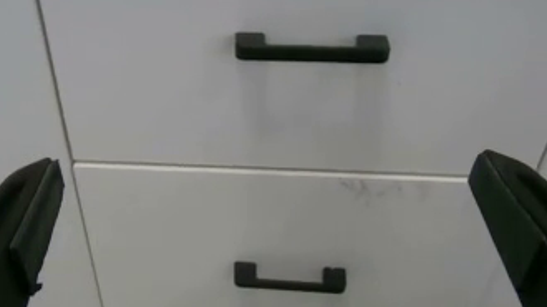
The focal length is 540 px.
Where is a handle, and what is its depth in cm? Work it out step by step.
Location: (370, 52)
Endpoints: (235, 46), (388, 50)
Apparent span = √((388 − 235)² + (50 − 46)²) = 153 px
True span ≈ 9.6 cm
Distance = focal length × true span / apparent span = 540 × 9.6 / 153 = 33.9 cm
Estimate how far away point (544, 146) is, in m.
0.397
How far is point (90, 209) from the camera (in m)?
0.456
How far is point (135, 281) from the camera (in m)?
0.506
